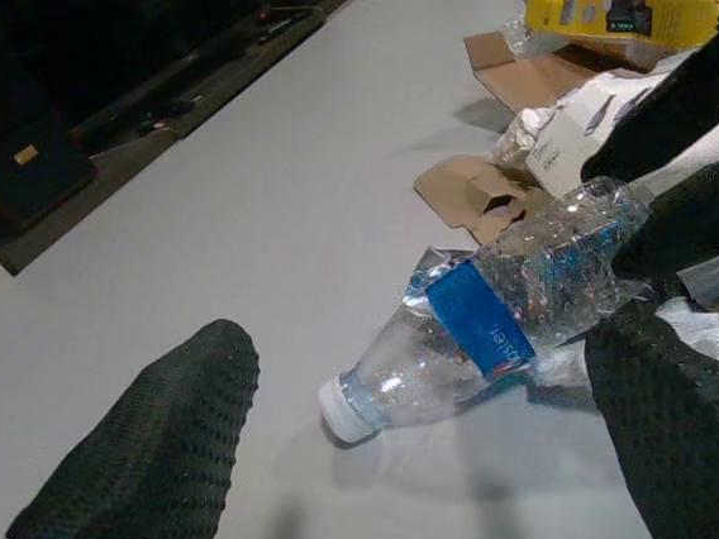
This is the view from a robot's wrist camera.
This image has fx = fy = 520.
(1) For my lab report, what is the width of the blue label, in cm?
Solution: 2.3
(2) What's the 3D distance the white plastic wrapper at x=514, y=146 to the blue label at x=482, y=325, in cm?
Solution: 19.1
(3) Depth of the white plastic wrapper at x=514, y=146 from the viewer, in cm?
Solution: 34.0
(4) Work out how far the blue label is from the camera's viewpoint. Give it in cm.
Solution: 19.4
